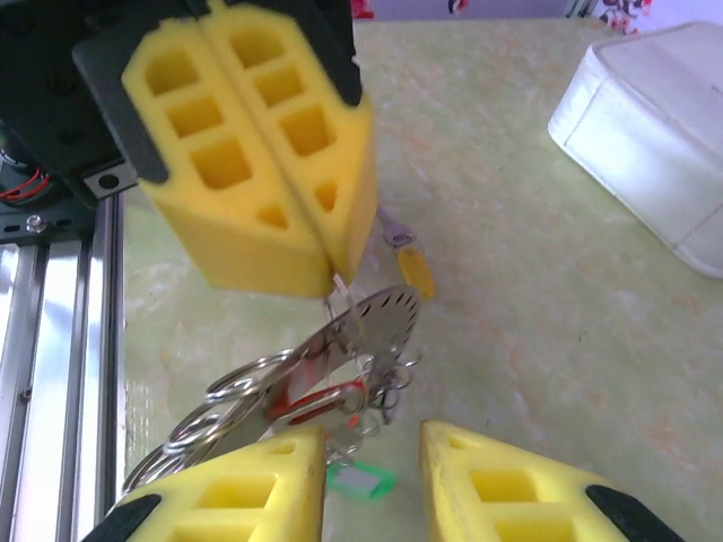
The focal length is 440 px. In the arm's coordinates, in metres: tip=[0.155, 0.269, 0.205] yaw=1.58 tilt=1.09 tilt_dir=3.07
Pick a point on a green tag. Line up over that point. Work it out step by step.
Green tag: pixel (359, 480)
Going straight down, the gripper lands: below the picture
Error right in the picture ≈ 0.019 m
Error up in the picture ≈ 0.033 m
Picture right, in the arm's axes = (cos(yaw), sin(yaw)) = (cos(1.58), sin(1.58)) = (-0.009, 1.000)
Picture up, in the arm's axes = (-sin(yaw), cos(yaw)) = (-1.000, -0.009)
Move = error right × picture right + error up × picture up = 0.019 × (-0.009, 1.000) + 0.033 × (-1.000, -0.009) = (-0.033, 0.019) m
New position = tip + move = (0.155, 0.269) + (-0.033, 0.019) = (0.122, 0.288) m
Length of the move = √((-0.033)² + 0.019²) = 0.038 m
Lined up to begin with (within 0.02 m)? 0.038 ≥ 0.02, so no
